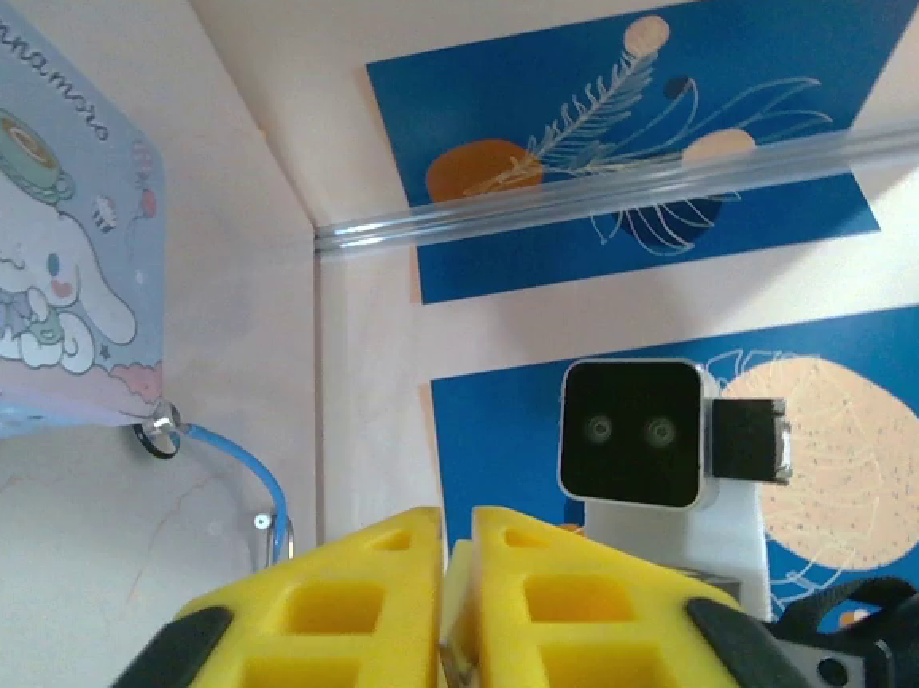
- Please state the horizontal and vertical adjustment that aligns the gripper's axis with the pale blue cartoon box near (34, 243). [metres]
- 0.135 metres left; 0.004 metres up
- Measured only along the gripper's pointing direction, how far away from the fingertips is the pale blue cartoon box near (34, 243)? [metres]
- 0.117 metres
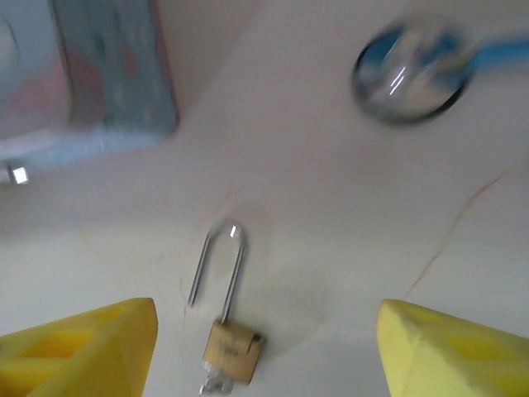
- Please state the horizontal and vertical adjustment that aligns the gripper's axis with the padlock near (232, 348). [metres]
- 0.018 metres left; 0.077 metres down
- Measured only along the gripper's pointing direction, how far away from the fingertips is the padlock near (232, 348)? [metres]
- 0.049 metres
